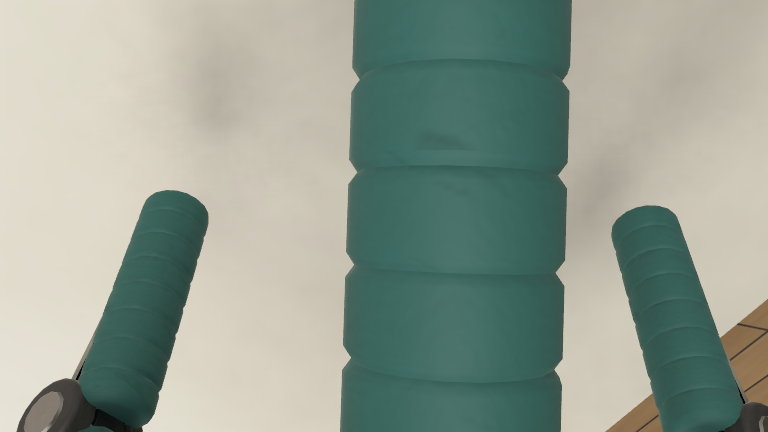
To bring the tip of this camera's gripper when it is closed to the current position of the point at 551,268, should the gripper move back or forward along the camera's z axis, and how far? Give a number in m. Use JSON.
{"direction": "back", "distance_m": 0.088}

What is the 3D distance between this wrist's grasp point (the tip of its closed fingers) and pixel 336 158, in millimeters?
47

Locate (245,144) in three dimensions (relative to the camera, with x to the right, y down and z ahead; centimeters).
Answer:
(-3.4, -1.7, 17.0)

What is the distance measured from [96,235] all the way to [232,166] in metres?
0.052

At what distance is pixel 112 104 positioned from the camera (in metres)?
0.162

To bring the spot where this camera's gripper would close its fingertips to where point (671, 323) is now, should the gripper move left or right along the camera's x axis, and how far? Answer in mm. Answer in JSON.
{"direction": "right", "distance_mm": 46}

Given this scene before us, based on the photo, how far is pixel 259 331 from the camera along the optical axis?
0.765 ft

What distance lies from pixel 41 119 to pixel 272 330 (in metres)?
0.100

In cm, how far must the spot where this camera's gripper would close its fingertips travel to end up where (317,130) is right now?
4.3

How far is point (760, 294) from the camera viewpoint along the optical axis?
211mm

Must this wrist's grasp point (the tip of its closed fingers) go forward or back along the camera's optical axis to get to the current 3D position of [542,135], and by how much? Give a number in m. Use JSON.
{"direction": "back", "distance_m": 0.089}

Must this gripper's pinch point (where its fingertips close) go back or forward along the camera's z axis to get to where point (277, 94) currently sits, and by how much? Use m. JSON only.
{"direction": "forward", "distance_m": 0.029}

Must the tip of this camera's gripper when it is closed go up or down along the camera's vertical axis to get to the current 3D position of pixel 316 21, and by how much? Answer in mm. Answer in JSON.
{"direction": "up", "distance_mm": 20}

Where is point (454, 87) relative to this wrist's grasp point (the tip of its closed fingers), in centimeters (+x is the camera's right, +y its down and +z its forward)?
(-0.2, 1.3, -9.1)

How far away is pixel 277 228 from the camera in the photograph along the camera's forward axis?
193 millimetres

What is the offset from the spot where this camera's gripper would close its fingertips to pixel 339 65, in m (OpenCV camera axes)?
(-0.016, -0.013, 0.023)

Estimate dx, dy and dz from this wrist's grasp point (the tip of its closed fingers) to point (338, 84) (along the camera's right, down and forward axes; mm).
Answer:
(-16, -10, 27)

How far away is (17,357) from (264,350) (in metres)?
0.090

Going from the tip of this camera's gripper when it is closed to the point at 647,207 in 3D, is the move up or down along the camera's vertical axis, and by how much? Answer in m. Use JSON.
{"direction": "down", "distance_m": 0.018}

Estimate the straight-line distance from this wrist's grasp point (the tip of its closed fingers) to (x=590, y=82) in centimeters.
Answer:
4.7
